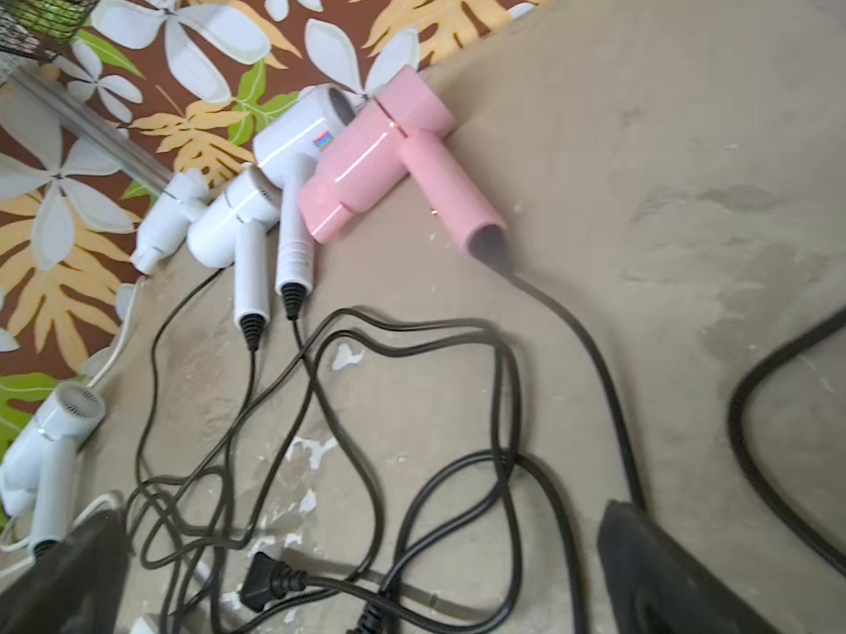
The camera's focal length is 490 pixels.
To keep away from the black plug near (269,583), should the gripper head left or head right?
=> right
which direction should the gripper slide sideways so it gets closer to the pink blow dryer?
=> right
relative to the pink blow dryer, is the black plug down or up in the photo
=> down
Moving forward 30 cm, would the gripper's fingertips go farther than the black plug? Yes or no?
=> yes
